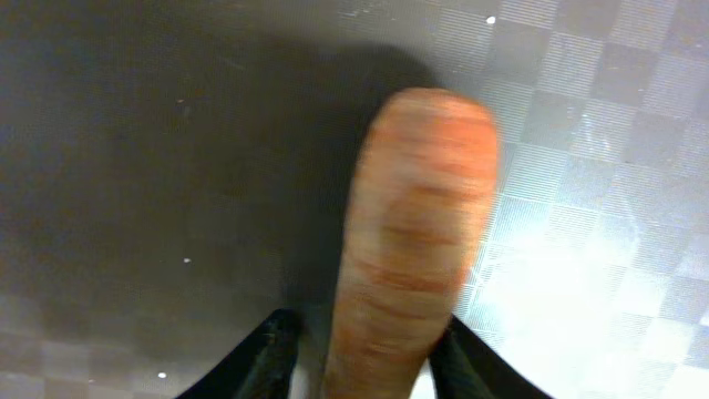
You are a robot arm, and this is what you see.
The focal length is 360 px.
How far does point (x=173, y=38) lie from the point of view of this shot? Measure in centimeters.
7.8

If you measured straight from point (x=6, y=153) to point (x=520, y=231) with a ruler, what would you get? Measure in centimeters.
12.6

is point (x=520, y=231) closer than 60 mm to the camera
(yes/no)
No

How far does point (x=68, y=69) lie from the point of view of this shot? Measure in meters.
0.080

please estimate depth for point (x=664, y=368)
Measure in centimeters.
9.8

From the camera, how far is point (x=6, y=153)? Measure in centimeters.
8.5

